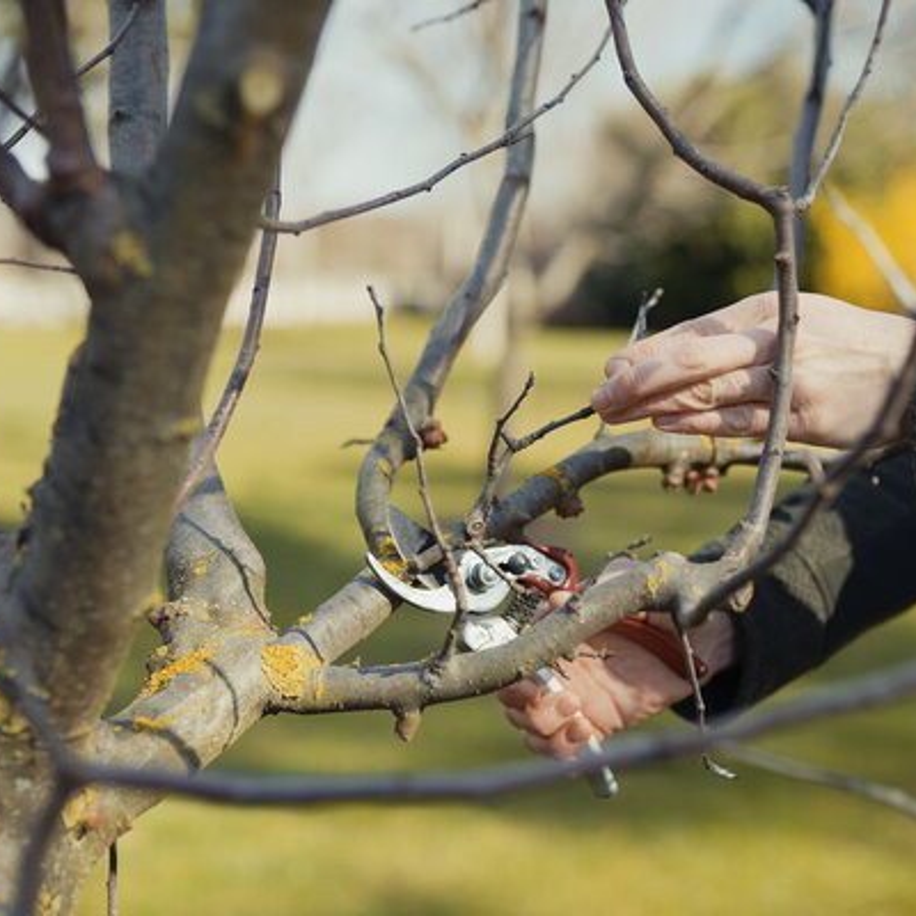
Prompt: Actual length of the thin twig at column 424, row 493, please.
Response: 18 cm

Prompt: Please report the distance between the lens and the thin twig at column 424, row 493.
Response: 113 cm

